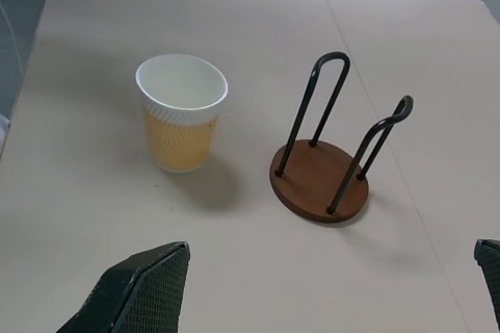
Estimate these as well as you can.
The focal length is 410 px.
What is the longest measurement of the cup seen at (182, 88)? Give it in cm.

9.8

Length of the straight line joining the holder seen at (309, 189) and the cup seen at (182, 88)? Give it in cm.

14.9

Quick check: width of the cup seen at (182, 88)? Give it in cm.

6.4

